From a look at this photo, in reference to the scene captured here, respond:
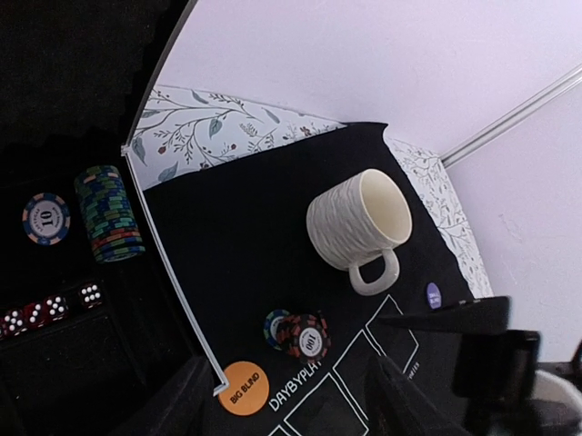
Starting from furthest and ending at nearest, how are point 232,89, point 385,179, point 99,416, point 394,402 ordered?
point 232,89
point 385,179
point 99,416
point 394,402

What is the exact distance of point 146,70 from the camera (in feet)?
0.53

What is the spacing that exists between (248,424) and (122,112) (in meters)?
0.27

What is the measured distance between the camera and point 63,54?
119 millimetres

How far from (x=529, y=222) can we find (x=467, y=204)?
0.18 metres

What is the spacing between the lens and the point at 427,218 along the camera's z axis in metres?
0.56

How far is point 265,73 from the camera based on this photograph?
361 mm

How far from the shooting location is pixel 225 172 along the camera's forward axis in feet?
1.05

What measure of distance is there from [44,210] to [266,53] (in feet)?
0.93

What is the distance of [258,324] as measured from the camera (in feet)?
0.89

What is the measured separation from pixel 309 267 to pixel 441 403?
1.024 ft

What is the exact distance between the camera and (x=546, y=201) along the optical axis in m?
0.58

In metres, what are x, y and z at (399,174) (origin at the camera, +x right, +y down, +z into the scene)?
(0.210, -0.073, 0.556)

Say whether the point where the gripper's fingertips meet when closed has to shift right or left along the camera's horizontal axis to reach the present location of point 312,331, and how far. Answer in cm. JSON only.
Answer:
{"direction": "right", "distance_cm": 2.1}

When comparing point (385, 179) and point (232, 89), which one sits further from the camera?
point (232, 89)

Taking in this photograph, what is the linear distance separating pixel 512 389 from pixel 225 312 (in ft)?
0.76

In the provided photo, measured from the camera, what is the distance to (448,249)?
22.07 inches

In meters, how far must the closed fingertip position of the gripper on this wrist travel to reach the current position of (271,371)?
0.19

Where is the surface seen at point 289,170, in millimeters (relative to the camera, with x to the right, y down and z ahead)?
(1, -54, 380)

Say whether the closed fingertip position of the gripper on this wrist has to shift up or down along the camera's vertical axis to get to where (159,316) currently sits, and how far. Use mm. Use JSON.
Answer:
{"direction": "down", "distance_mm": 27}

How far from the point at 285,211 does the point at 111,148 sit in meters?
0.20

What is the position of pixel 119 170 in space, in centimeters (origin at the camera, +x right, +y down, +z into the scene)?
(-13.5, -3.5, 22.2)

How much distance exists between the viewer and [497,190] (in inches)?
26.99

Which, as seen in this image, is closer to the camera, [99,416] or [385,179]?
[99,416]

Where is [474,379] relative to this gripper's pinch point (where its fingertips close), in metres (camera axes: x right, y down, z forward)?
(0.127, 0.062, 0.072)

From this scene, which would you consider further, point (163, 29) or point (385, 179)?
point (385, 179)

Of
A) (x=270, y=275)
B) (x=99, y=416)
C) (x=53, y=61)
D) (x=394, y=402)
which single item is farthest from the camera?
(x=270, y=275)
